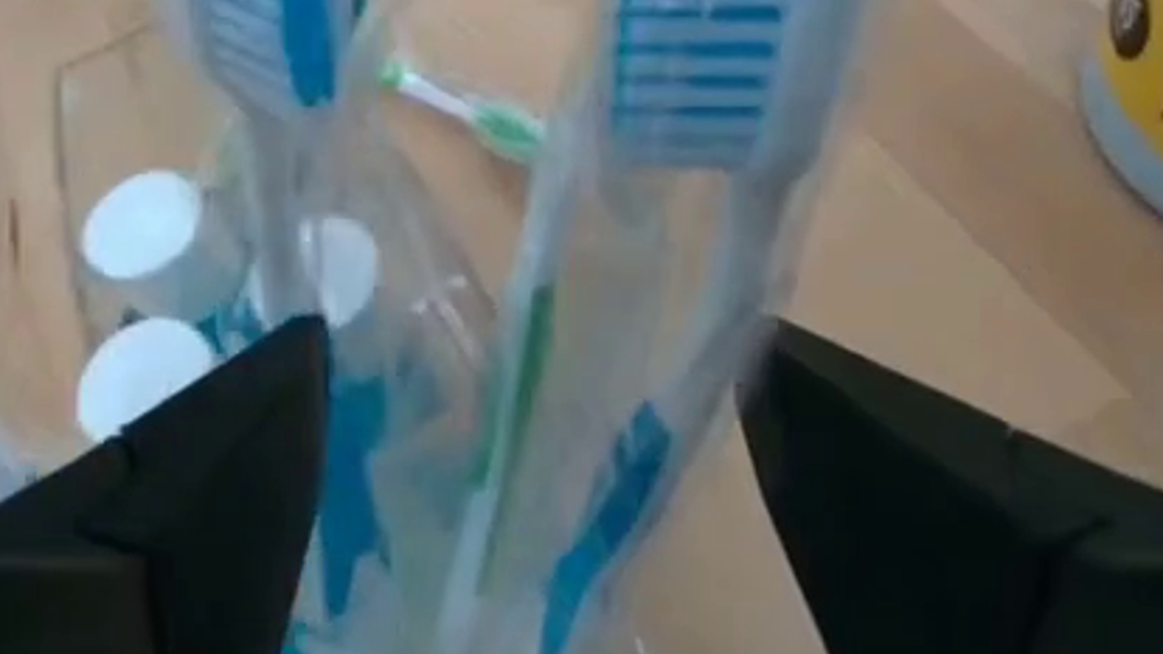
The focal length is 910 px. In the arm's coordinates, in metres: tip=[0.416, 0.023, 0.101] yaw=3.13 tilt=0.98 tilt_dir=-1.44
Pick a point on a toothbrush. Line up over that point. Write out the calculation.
Toothbrush: at (509, 133)
Going straight down, the gripper lands at: (614, 576)
Gap right in the image ≈ -0.019 m
Gap up in the image ≈ 0.126 m
Image right, in the arm's axes = (cos(yaw), sin(yaw)) = (cos(3.13), sin(3.13)) = (-1.000, 0.012)
Image up, in the arm's axes = (-sin(yaw), cos(yaw)) = (-0.012, -1.000)
Move = gap right × image right + gap up × image up = -0.019 × (-1.000, 0.012) + 0.126 × (-0.012, -1.000) = (0.017, -0.126) m
Goal = tip + move = (0.416, 0.023) + (0.017, -0.126) = (0.433, -0.103) m
Length of the move = √(0.017² + (-0.126)²) = 0.127 m
Already lined up (within 0.02 m)? 0.127 ≥ 0.02, so no
